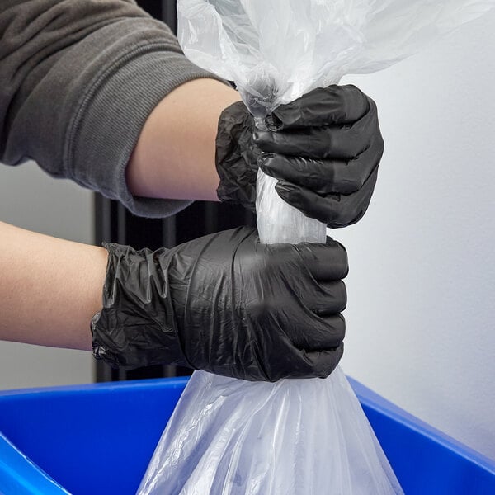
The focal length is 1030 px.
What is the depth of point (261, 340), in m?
0.625
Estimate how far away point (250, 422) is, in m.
0.647
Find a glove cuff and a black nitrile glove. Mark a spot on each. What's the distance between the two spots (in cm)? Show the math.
Glove cuff: at (135, 311), depth ≈ 65.2 cm
Black nitrile glove: at (225, 306), depth ≈ 63.2 cm
Gap in the image plane ≈ 5.7 cm
Depth gap = 65.2 − 63.2 = 2.0 cm
Distance = √(gap in the image plane² + depth gap²) = √(5.7² + 2.0²) = 6.0 cm
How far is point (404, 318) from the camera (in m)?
0.837
